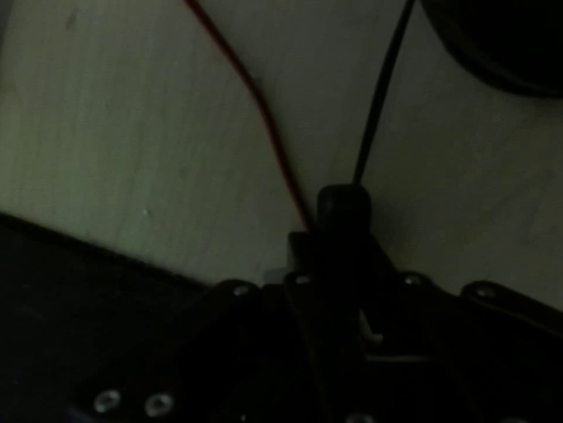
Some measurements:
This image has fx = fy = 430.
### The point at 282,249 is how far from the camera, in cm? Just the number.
16.6

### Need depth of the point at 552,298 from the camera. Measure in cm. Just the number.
18.3

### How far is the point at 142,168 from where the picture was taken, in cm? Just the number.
15.2

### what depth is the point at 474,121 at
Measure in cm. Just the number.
15.5

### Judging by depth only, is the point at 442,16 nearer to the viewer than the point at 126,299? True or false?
True.

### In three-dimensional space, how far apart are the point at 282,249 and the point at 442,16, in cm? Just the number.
9.4

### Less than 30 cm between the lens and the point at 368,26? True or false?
True.

